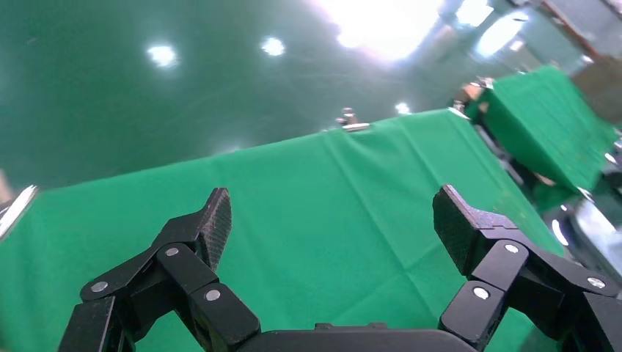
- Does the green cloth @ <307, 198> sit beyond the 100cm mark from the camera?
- No
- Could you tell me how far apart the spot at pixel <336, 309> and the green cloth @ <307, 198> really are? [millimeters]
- roughly 207mm
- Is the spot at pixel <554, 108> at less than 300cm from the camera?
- Yes
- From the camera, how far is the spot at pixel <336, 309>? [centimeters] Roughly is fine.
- It's 53cm away.
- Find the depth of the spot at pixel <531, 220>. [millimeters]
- Maybe 1026mm.
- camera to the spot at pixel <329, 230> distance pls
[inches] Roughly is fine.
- I'd estimate 24in.
